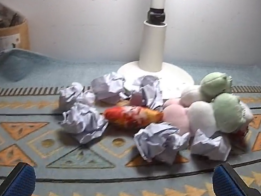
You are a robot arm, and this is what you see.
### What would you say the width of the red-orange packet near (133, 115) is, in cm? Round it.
3 cm

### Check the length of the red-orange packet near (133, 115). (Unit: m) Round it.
0.08 m

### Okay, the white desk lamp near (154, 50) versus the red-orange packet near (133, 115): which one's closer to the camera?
the red-orange packet

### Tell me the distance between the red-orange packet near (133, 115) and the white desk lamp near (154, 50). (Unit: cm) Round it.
18 cm

